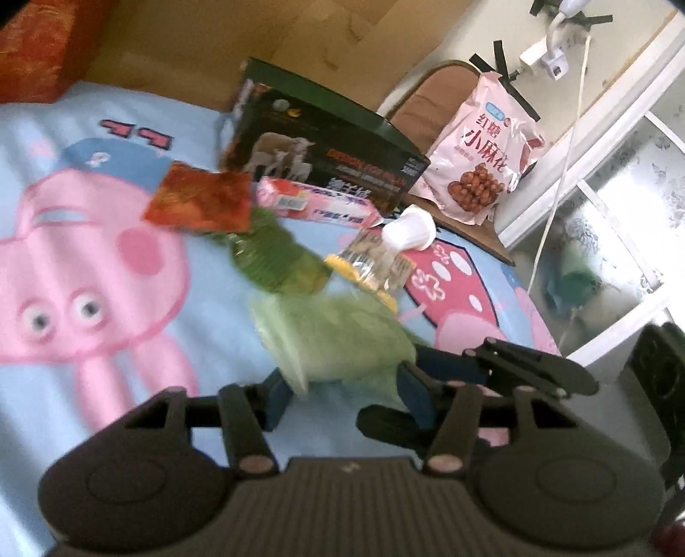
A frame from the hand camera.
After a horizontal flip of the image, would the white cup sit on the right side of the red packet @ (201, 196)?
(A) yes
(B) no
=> (B)
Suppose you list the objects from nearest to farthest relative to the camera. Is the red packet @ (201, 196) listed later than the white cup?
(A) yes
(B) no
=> (B)
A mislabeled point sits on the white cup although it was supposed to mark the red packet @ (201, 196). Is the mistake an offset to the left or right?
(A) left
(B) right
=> (B)
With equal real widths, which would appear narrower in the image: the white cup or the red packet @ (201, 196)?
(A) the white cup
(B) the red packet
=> (A)
